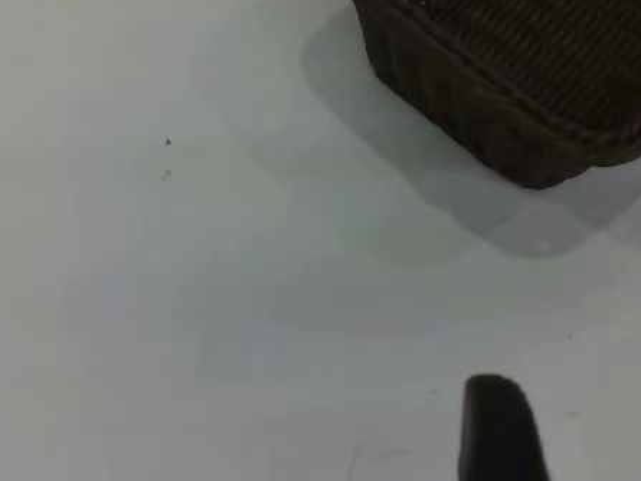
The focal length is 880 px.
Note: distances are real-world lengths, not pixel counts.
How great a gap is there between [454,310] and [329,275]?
68 mm

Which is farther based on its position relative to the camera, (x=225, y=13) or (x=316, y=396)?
(x=225, y=13)

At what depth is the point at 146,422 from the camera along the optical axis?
42.2 centimetres

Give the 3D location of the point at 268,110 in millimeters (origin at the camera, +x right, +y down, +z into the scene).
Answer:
(-31, -77, 520)

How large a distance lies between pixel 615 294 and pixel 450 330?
3.51 inches

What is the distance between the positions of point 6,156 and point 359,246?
206mm

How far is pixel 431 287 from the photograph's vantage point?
459mm

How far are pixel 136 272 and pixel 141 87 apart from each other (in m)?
0.127

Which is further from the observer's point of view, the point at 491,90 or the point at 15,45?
the point at 15,45

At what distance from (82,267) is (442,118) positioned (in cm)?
20.9

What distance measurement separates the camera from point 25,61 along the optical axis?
0.540 metres

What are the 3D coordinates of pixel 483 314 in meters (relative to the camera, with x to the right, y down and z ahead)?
(0.083, 0.038, 0.450)

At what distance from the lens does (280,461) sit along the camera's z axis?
0.411 m

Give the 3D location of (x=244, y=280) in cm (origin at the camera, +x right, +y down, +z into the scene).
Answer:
(-4.0, 2.1, 46.2)

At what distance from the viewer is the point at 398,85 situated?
0.501 metres

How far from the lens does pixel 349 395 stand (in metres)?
0.428

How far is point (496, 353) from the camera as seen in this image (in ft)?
1.438

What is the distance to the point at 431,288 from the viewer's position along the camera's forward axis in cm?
45.8

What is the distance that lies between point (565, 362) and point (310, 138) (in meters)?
0.189

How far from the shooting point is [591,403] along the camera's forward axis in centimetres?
42.4

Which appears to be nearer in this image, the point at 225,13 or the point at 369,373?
the point at 369,373
